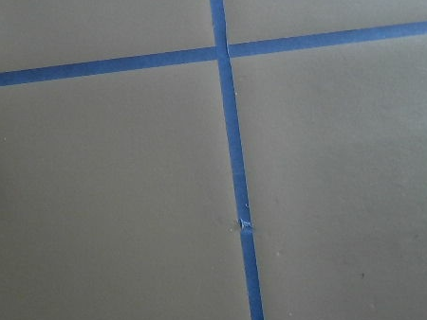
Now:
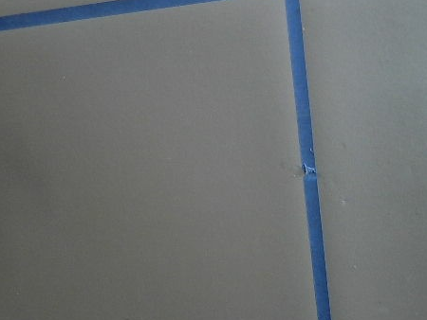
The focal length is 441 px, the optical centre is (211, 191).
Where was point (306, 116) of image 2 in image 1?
[241, 174]
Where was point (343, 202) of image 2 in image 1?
[278, 253]
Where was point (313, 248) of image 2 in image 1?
[251, 298]
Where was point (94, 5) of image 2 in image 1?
[35, 70]
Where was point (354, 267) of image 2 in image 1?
[290, 315]
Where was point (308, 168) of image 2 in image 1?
[244, 223]
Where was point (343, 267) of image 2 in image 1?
[280, 315]
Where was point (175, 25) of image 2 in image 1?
[114, 89]
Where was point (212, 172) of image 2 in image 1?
[153, 228]
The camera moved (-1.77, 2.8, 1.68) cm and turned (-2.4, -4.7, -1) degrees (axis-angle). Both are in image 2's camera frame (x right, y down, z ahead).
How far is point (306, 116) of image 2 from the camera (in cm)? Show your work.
Same point in image 1: (241, 174)
Lens distortion: small
With the camera's turn undone = (241, 174) rotated by (2.4, 4.7, 1) degrees = (278, 156)
Parallax in y = 156 - 116 = 40 px
Pixels from centre = 156 - 191 = -35 px
Depth = (focal length × move down - pixels from centre × move ahead) / parallax = (441 × 2.8 - (-35) × 1.68) / 40 = (1234.8 - (-58.8)) / 40 = 1293.6 / 40 = 32.3 cm
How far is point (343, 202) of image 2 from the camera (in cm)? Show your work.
Same point in image 1: (278, 253)
Lens distortion: small
With the camera's turn undone = (278, 253) rotated by (2.4, 4.7, 1) degrees = (314, 237)
Parallax in y = 237 - 202 = 35 px
Pixels from centre = 237 - 191 = 46 px
Depth = (focal length × move down - pixels from centre × move ahead) / parallax = (441 × 2.8 - 46 × 1.68) / 35 = (1234.8 - 77.28) / 35 = 1157.52 / 35 = 33.1 cm
